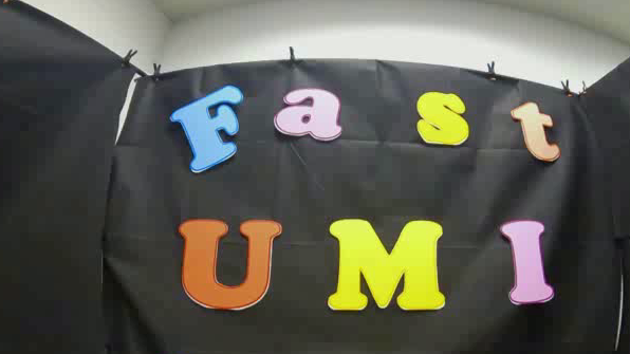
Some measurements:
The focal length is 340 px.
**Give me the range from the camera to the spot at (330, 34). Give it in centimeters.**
175.8 cm.

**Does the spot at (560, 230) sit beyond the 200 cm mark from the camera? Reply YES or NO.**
NO.

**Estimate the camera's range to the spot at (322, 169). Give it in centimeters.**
101.0 cm.

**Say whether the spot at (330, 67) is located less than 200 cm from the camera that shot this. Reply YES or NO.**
YES.

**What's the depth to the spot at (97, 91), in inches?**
37.3 in.

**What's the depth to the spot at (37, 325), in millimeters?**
585 mm.

